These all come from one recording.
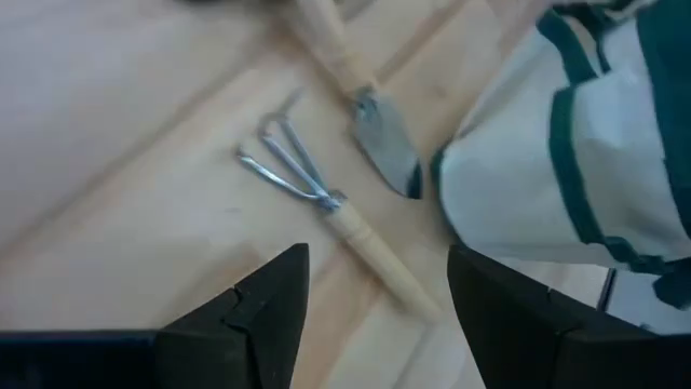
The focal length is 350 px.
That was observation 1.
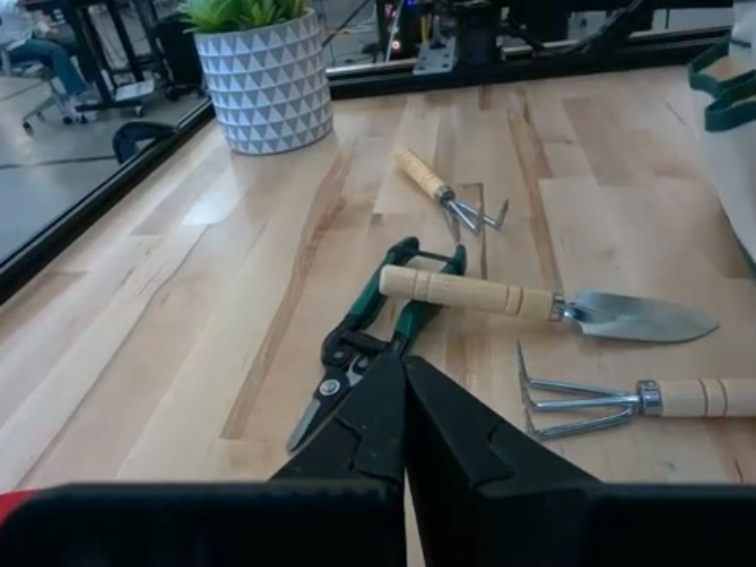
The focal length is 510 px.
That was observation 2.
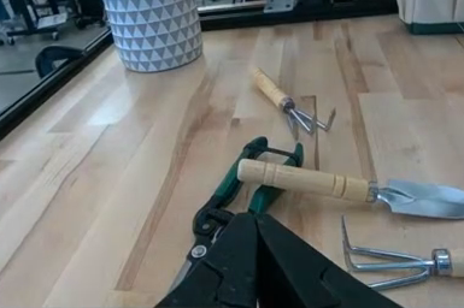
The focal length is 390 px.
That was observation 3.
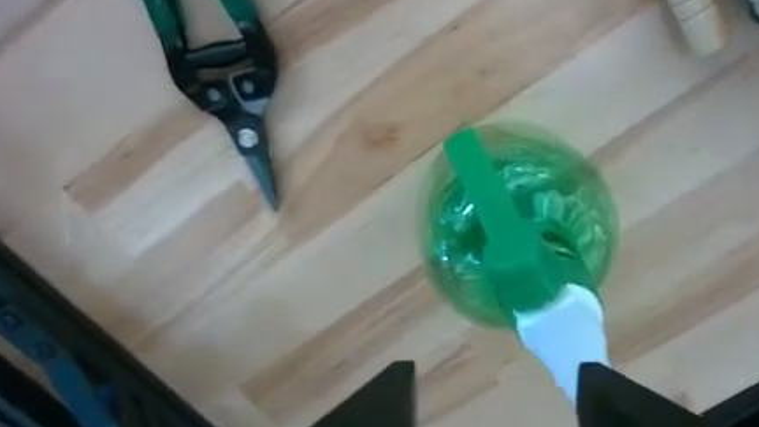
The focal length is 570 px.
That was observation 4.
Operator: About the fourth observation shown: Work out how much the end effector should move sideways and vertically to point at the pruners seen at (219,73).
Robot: Left: 4.2 inches; up: 2.3 inches.
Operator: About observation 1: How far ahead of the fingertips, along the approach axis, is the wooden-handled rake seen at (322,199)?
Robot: Around 3.1 inches.
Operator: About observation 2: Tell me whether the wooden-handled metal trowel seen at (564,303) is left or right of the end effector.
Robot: Right.
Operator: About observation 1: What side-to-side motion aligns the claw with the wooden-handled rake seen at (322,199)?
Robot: Left: 1.0 inches.
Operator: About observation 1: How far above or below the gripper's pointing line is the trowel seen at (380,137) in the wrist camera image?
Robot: Up: 0.6 inches.
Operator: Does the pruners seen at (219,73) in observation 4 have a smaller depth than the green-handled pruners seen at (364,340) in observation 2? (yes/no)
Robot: Yes.
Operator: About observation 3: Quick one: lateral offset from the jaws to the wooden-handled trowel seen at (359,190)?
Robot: Right: 3.4 inches.
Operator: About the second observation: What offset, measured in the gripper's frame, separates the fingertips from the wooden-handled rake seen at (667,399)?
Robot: Right: 4.8 inches; down: 2.5 inches; forward: 3.6 inches.
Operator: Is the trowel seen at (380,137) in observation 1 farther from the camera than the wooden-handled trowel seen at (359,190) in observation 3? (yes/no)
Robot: No.
